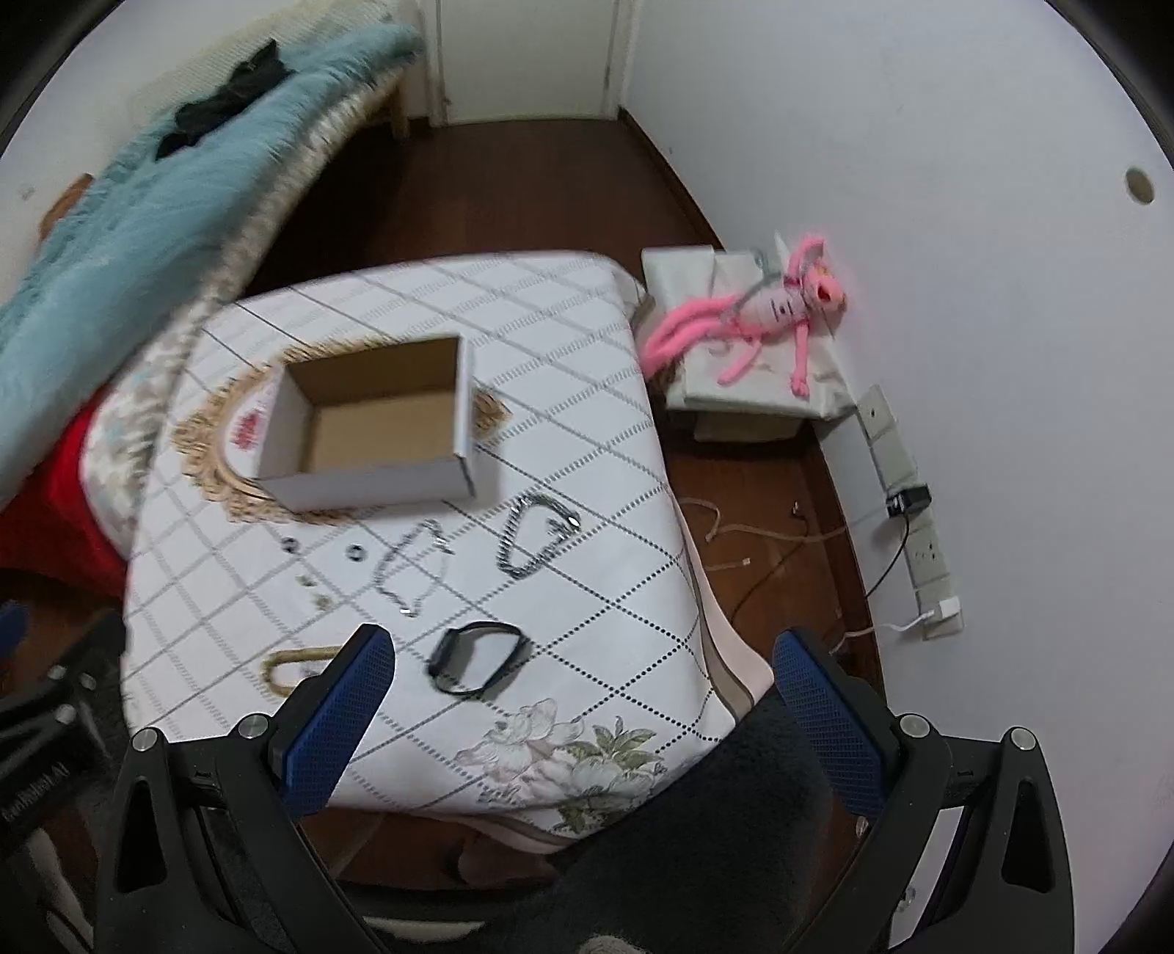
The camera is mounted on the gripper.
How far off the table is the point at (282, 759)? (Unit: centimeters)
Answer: Its height is 27.0 cm.
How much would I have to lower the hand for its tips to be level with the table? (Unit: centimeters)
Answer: The drop is 21.0 cm.
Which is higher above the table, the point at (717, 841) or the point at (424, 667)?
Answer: The point at (717, 841) is higher.
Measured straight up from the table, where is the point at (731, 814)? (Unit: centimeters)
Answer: It's 1.7 cm up.
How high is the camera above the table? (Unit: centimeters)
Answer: It's 34.3 cm up.
